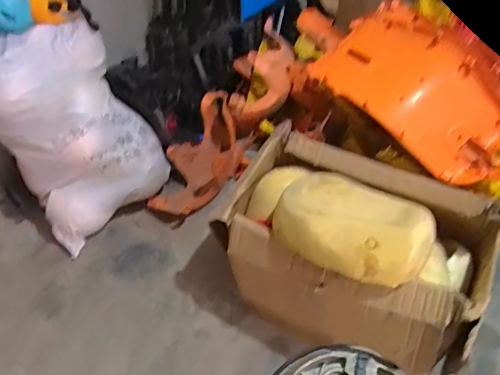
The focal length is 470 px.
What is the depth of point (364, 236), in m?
1.078
